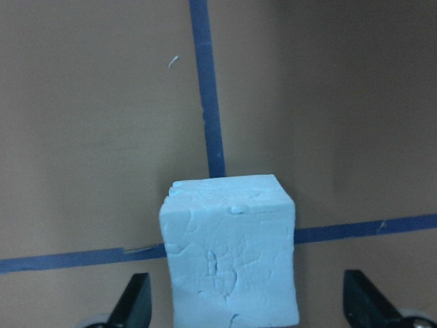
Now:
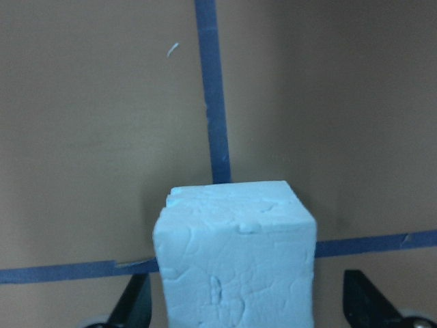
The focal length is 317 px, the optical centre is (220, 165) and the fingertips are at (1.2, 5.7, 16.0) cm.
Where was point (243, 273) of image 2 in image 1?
[234, 248]
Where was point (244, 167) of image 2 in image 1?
[236, 163]
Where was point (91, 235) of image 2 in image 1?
[102, 225]
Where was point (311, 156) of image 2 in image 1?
[296, 153]
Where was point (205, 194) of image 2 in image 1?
[202, 186]
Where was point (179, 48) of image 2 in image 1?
[179, 60]
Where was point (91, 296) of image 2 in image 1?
[101, 281]
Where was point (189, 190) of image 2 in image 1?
[189, 183]
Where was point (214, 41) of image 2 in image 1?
[208, 54]
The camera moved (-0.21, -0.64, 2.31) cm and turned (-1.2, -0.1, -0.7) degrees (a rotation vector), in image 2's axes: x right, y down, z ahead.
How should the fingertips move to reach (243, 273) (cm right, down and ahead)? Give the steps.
In image 1: (234, 248)
Lens distortion: small
With the camera's turn undone = (234, 248) rotated by (1.2, 0.1, 0.7) degrees = (234, 241)
Parallax in y = 241 - 273 = -32 px
Pixels from centre = 241 - 165 = 76 px
Depth = (focal length × move down - pixels from centre × move ahead) / parallax = (317 × (-0.64) - 76 × 2.31) / (-32) = (-202.88 - 175.56) / (-32) = -378.44 / (-32) = 11.8 cm
Right of the camera = (x - centre x) × depth / focal length = (243 - 220) × 11.8 / 317 = 0.9 cm
Down from the camera = (y - centre y) × depth / focal length = (273 - 165) × 11.8 / 317 = 4.0 cm
From the fingertips = (right, down, depth) - fingertips = (0.9, 4.0, 11.8) - (1.2, 5.7, 16.0) = (-0.3, -1.7, -4.2) cm
Between the fingers? no
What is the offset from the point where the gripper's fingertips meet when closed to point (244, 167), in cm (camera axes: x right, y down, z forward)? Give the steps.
In image 1: (236, 163)
Lens distortion: small, but there's too little parallax to triangulate reliably
Depth ≈ 16.8 cm
Right of the camera = (x - centre x) × depth / focal length = (244 - 220) × 16.8 / 317 = 1.3 cm
Down from the camera = (y - centre y) × depth / focal length = (167 - 165) × 16.8 / 317 = 0.1 cm
From the fingertips = (right, down, depth) - fingertips = (1.3, 0.1, 16.8) - (1.2, 5.7, 16.0) = (0.1, -5.6, 0.8) cm
Between the fingers? no
